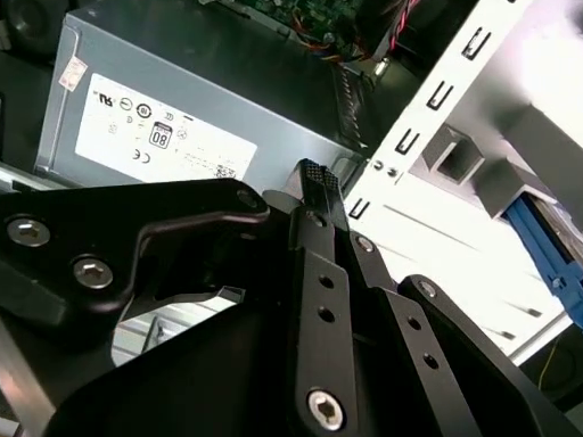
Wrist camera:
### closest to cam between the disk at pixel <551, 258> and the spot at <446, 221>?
disk at pixel <551, 258>

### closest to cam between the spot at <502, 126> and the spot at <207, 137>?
spot at <207, 137>

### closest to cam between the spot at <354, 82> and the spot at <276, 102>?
spot at <276, 102>

